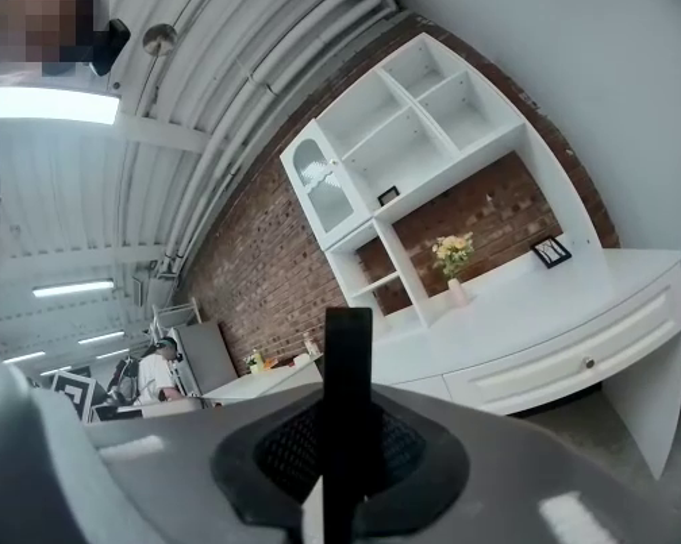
| sensor-to-point x=283, y=154 distance | 107 centimetres |
| sensor-to-point x=337, y=276 distance | 95 centimetres |
| sensor-to-point x=189, y=367 distance | 179 centimetres |
| sensor-to-point x=465, y=362 distance | 38 centimetres |
| sensor-to-point x=469, y=155 distance | 61 centimetres |
| sensor-to-point x=258, y=228 distance | 173 centimetres |
| point x=223, y=124 observed depth | 122 centimetres |
